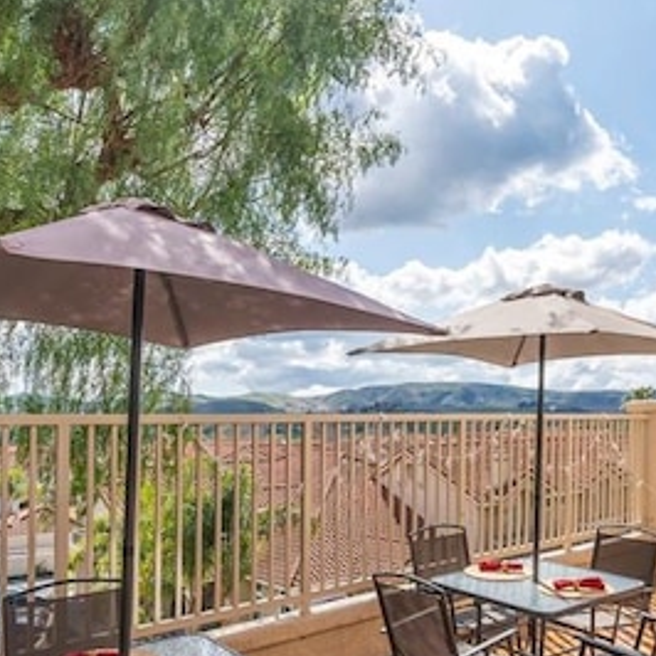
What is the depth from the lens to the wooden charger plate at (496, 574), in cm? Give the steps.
Edge pixels: (463, 572), (529, 574)
Actual span across the view ≈ 37.7 cm
Apparent span = √((529 − 463)² + (574 − 572)²) = 66 px
Focal length ≈ 700 px
Distance = focal length × actual span / apparent span = 700 × 37.7 / 66 = 399.8 cm
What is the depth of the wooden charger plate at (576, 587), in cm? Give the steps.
Edge pixels: (545, 588), (605, 584)
Actual span across the view ≈ 30.5 cm
Apparent span = √((605 − 545)² + (588 − 584)²) = 60 px
Distance = focal length × actual span / apparent span = 700 × 30.5 / 60 = 355.8 cm
